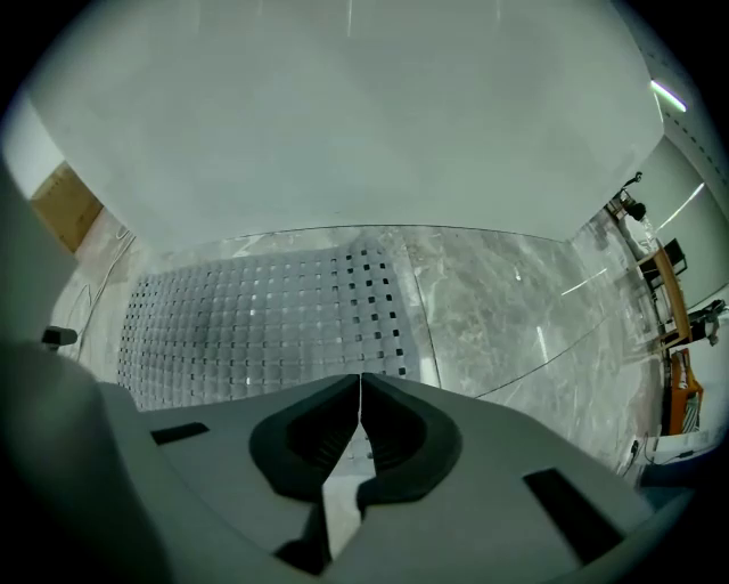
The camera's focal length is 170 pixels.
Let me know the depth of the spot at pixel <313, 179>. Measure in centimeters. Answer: 24.6 centimeters
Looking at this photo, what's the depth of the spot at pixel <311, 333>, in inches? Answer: 9.6 inches
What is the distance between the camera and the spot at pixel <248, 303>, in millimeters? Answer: 256 millimeters
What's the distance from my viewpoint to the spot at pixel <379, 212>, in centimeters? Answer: 31.8 centimeters
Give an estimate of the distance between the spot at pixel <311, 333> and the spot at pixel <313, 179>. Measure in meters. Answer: 0.243 meters
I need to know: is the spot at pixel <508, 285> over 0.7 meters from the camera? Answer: No
